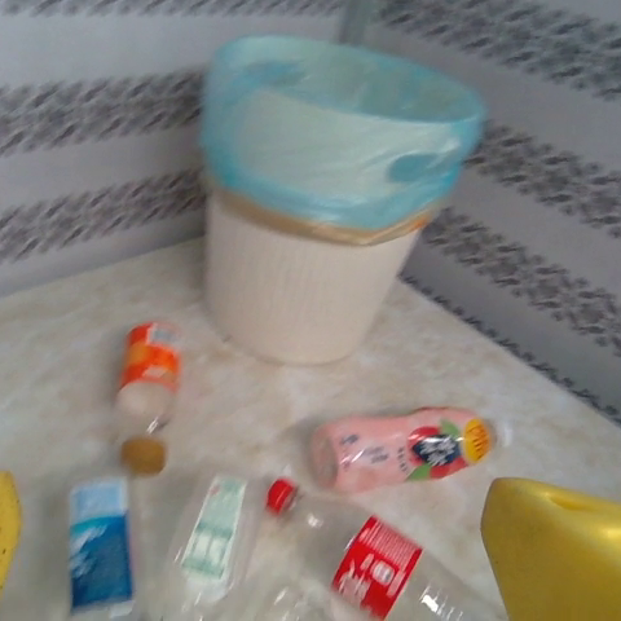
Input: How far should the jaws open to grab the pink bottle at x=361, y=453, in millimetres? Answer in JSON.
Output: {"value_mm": 60}
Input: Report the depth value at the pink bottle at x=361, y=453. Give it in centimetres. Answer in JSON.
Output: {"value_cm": 44.3}
